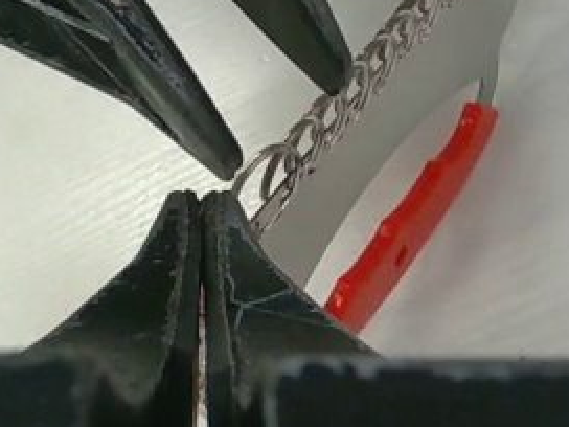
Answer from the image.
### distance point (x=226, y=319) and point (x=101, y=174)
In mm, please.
Looks like 224mm.

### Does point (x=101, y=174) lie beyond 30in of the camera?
nope

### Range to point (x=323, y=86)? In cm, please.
I'd estimate 17.0cm.

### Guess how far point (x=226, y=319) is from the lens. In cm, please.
Looks like 9.0cm.

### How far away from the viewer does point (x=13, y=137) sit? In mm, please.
Maybe 316mm.

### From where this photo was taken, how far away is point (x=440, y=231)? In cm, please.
Maybe 26.8cm.

